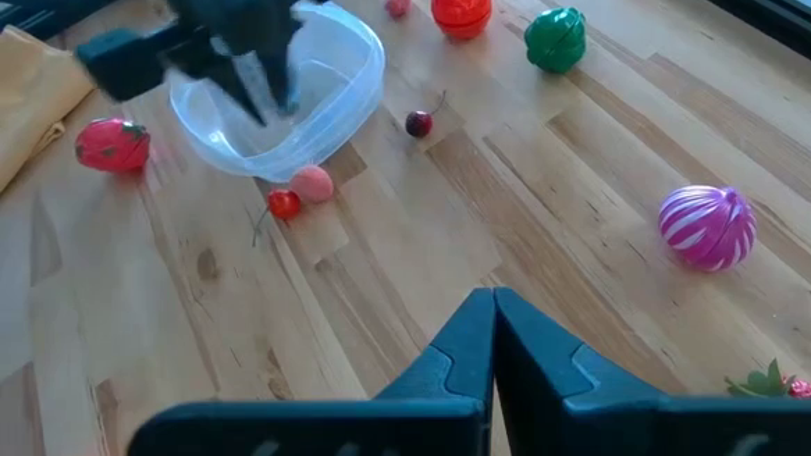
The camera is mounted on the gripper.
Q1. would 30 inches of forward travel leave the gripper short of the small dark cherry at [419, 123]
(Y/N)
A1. N.

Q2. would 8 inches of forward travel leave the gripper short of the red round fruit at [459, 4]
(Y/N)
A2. Y.

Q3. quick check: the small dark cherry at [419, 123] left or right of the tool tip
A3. Left, I think.

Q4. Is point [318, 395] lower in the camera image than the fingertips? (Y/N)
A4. Y.

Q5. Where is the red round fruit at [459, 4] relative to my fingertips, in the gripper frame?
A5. It's 0.1 inches to the left, 4.1 inches up and 14.2 inches forward in the gripper's frame.

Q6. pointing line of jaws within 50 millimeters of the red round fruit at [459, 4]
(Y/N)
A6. N.

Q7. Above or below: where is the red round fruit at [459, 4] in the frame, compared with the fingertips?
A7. In the frame, the red round fruit at [459, 4] is above the fingertips.

